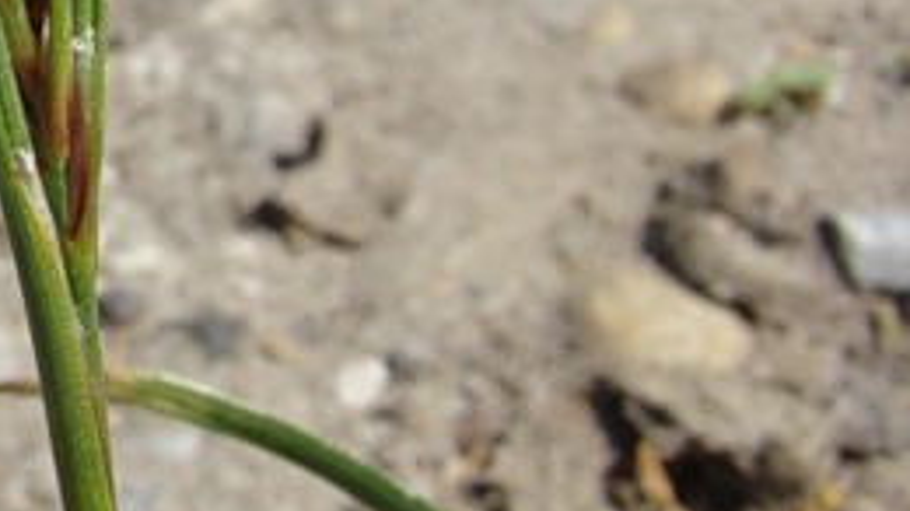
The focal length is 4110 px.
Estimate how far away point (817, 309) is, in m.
0.346
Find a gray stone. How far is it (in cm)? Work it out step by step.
Position in the image: (656, 323)
Edges: (575, 299), (750, 348)
Span in pixels = √((750 − 575)² + (348 − 299)²) = 182 px
Actual span ≈ 1.5 cm
Distance = focal length × actual span / span in pixels = 4110 × 1.5 / 182 = 33.9 cm
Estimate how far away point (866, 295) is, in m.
0.347
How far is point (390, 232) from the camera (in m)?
0.358
